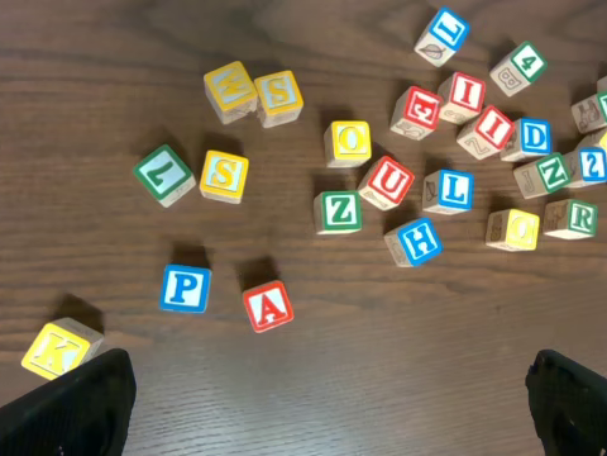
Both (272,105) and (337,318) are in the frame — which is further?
(337,318)

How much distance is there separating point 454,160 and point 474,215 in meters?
0.05

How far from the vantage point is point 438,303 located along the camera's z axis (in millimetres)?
346

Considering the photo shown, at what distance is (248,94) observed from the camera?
0.31 metres

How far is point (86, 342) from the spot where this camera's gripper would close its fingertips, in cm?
23.3

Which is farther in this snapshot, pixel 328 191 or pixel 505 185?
pixel 505 185

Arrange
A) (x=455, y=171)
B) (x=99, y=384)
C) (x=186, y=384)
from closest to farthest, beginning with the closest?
1. (x=99, y=384)
2. (x=186, y=384)
3. (x=455, y=171)

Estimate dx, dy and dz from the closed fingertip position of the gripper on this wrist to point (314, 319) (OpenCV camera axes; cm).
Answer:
(0.4, 3.9, 23.3)

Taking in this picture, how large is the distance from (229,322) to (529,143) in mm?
291

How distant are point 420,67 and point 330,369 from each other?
27.4 centimetres

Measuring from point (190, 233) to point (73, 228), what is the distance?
0.08 meters

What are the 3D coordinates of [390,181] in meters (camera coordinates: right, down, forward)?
(0.068, -0.036, 0.318)

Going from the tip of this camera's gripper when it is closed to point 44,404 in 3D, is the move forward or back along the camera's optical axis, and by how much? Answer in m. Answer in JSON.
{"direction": "back", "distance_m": 0.024}

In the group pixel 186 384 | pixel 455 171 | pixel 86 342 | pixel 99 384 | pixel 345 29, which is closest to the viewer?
pixel 99 384

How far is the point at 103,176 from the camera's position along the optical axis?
1.031ft

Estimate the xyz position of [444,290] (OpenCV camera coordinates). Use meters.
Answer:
(0.122, 0.054, 0.349)

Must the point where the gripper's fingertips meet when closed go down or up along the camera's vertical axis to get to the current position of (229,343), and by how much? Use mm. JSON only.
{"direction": "down", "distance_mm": 54}

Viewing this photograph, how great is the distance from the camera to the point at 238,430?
31.1 centimetres

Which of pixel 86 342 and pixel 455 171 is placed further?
pixel 455 171

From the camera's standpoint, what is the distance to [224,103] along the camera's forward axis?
0.995 ft

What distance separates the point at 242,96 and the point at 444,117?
18.0cm

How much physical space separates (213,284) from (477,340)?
229 millimetres

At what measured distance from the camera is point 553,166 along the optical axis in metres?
0.34

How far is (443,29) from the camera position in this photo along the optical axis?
1.114 ft

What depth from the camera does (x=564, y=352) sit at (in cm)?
36.2

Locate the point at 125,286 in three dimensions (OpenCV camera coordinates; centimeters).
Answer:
(-13.0, 4.3, 30.9)

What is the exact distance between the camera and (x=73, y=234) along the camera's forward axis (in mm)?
307
